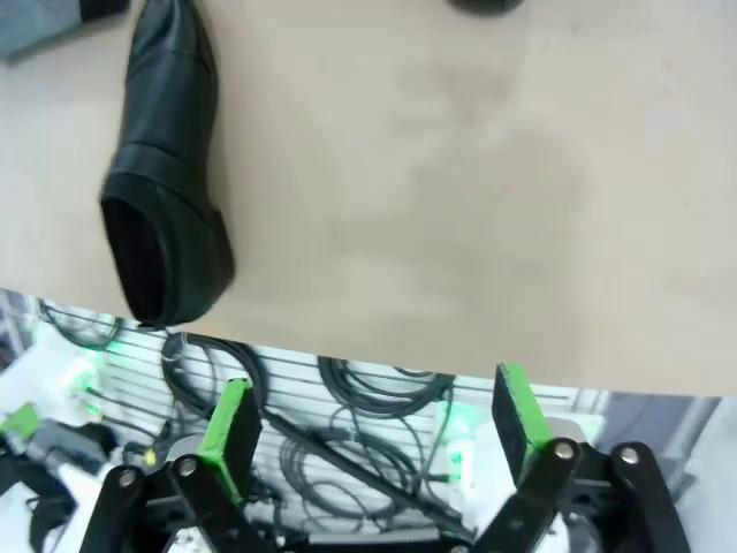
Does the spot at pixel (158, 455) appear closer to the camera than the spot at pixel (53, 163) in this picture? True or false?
False
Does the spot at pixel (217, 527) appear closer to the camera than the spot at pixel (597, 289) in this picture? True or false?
True
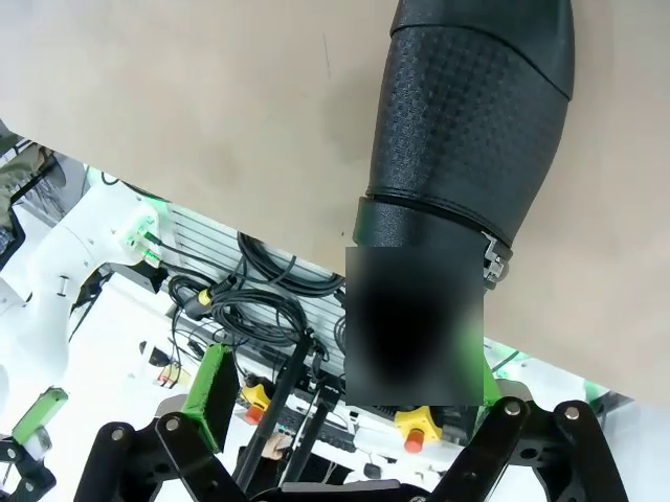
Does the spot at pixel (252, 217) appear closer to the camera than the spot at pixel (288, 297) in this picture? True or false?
True
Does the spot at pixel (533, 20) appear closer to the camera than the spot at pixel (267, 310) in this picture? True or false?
True
